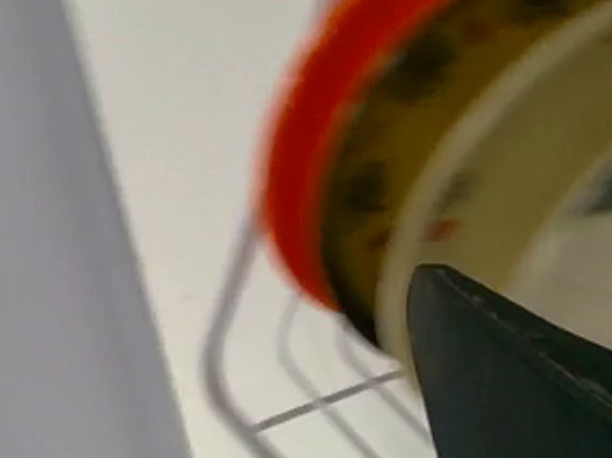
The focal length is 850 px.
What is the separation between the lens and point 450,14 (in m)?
0.23

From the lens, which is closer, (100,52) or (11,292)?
(11,292)

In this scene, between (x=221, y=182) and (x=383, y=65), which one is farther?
(x=221, y=182)

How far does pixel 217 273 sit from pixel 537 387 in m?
0.42

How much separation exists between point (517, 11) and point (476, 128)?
43 mm

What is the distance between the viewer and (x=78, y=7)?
62.0 cm

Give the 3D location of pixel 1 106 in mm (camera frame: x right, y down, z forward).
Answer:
(-217, -87, 576)

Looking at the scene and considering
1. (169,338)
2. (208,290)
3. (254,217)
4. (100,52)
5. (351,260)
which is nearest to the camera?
(351,260)

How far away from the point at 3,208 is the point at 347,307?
35.4 cm

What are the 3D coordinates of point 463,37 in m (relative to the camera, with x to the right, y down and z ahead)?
(0.042, -0.052, 0.232)

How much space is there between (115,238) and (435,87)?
0.40 meters

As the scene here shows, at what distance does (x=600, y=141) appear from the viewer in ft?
0.69

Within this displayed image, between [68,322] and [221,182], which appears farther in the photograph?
[68,322]

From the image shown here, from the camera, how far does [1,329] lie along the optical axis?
1.707ft

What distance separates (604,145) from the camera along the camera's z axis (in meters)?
0.21

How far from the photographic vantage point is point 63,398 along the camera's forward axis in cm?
53.3

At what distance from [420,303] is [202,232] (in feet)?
1.26

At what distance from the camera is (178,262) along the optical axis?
1.787 feet

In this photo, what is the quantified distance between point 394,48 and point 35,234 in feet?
1.29

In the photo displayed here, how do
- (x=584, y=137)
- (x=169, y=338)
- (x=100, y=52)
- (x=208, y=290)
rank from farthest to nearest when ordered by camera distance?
1. (x=100, y=52)
2. (x=169, y=338)
3. (x=208, y=290)
4. (x=584, y=137)

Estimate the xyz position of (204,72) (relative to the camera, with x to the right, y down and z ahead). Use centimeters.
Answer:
(-6.3, -9.6, 51.2)

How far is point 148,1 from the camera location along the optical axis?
55.0 centimetres

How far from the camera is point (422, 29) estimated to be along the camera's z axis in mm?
228
